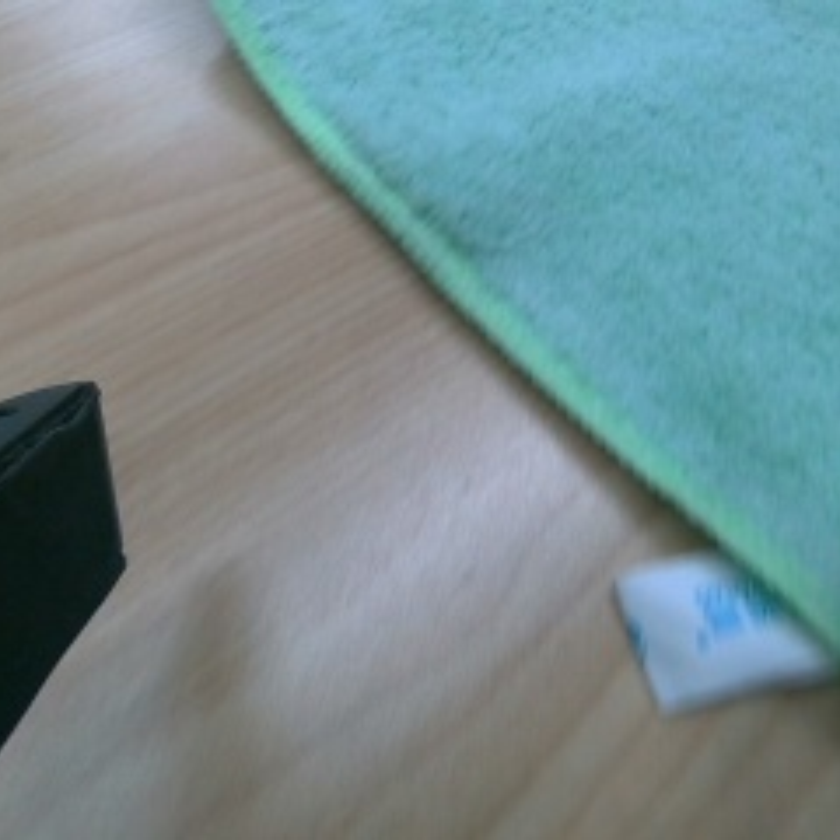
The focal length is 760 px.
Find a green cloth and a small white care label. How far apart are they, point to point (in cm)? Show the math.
Green cloth: at (764, 208), depth ≈ 15.6 cm
Small white care label: at (722, 645), depth ≈ 11.6 cm
Offset across the image ≈ 8.2 cm
Depth offset = 15.6 - 11.6 = 4.0 cm
Total distance = √(offset across the image² + depth offset²) = √(8.2² + 4.0²) = 9.1 cm
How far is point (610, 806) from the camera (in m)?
0.106
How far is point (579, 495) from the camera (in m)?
0.127
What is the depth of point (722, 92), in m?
0.172
